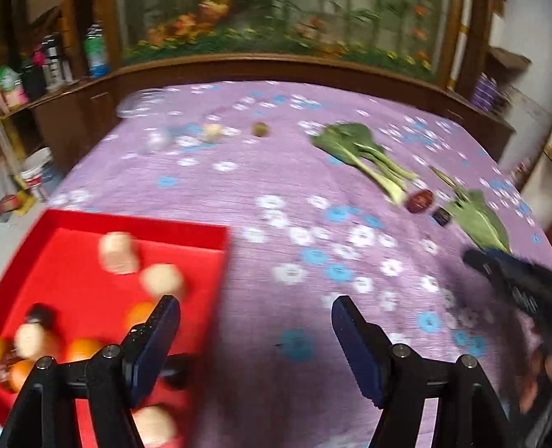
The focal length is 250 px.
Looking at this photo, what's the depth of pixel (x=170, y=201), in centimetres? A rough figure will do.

about 27 centimetres

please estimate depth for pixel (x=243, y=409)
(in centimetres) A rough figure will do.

about 14 centimetres

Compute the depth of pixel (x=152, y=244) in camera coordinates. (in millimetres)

about 224 millimetres

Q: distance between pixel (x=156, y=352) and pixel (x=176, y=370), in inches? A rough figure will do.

about 3 inches

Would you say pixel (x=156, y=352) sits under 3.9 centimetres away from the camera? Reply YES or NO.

NO

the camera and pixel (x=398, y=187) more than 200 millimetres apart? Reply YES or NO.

YES

